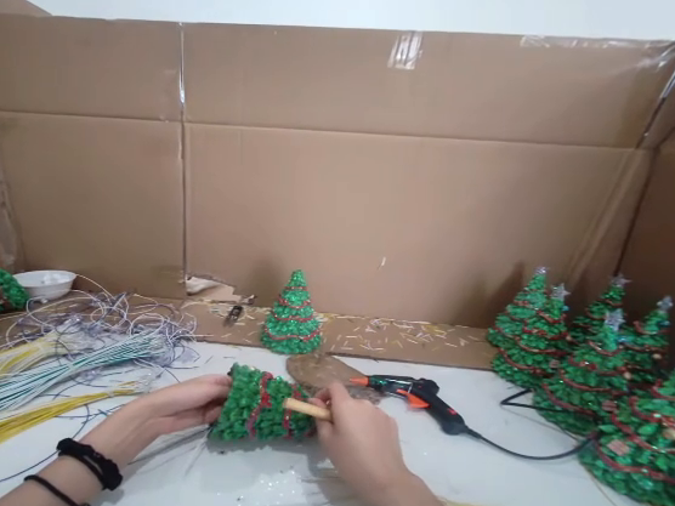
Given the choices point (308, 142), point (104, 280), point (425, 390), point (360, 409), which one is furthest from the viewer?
point (104, 280)

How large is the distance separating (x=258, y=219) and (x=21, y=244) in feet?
1.644

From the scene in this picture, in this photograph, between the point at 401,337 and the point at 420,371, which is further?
the point at 401,337

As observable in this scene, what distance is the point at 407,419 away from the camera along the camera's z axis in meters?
0.485

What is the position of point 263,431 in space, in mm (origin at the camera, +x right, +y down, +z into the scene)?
(-77, 244, 373)

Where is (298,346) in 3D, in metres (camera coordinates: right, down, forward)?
(-0.065, 0.198, 0.595)

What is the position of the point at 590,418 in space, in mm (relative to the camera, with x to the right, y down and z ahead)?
(302, 269, 500)

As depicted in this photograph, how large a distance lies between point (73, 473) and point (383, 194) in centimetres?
63.1

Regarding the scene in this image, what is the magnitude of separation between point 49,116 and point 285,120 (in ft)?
1.281

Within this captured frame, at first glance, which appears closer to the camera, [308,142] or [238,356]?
[238,356]

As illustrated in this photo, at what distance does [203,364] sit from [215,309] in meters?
0.209

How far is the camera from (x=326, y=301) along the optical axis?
2.547ft

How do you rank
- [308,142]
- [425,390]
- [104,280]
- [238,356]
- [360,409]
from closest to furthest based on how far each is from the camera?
1. [360,409]
2. [425,390]
3. [238,356]
4. [308,142]
5. [104,280]

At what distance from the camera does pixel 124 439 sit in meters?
0.308

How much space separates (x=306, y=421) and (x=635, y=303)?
0.690 meters

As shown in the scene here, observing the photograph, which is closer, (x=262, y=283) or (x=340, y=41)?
(x=340, y=41)

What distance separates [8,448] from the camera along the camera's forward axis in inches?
13.11

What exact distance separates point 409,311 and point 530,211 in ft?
1.048

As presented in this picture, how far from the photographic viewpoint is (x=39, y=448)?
0.342 m

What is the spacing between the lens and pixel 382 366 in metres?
0.602

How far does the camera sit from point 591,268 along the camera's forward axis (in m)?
0.777

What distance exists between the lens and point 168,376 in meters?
0.480

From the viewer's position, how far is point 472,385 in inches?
23.23
